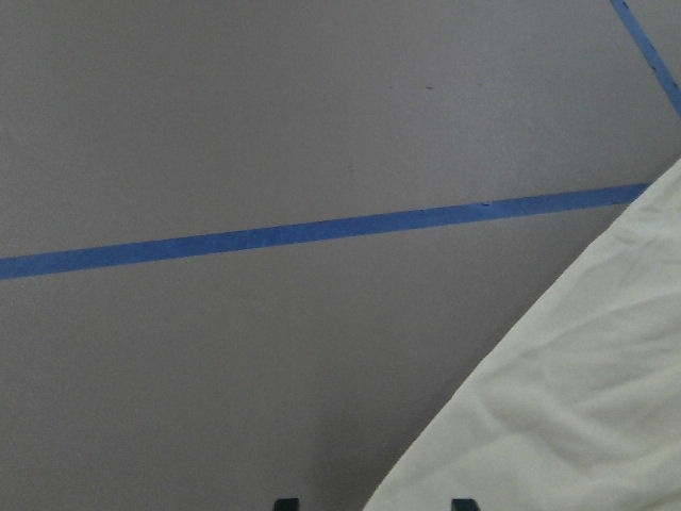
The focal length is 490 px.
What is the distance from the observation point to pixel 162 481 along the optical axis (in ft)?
0.584

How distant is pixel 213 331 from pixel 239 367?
1.9cm

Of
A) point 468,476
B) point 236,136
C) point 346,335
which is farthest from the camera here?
point 236,136

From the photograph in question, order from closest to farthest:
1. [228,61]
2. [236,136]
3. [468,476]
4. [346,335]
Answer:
[468,476] < [346,335] < [236,136] < [228,61]

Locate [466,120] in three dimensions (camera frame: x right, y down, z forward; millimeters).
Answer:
(67, -73, 263)

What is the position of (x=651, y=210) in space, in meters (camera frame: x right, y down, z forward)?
(0.151, -0.023, 0.240)

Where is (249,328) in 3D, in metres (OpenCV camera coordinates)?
(-0.038, 0.029, 0.205)

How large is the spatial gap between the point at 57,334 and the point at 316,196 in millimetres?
124

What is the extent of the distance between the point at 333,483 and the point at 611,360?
0.412ft

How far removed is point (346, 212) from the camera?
0.763ft

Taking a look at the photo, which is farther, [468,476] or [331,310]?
[331,310]

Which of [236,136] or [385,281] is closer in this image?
[385,281]

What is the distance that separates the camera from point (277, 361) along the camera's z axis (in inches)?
7.87

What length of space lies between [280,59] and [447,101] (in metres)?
0.094

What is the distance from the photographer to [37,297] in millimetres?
204

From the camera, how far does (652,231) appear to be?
235mm

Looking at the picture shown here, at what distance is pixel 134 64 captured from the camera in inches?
10.35

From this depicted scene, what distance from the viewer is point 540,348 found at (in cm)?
20.8

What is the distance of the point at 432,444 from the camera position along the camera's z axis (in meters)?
0.187

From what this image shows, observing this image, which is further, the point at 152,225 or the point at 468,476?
the point at 152,225

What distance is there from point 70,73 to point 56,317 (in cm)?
13.5

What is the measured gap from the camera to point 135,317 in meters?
0.203

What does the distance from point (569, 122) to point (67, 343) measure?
0.266 metres
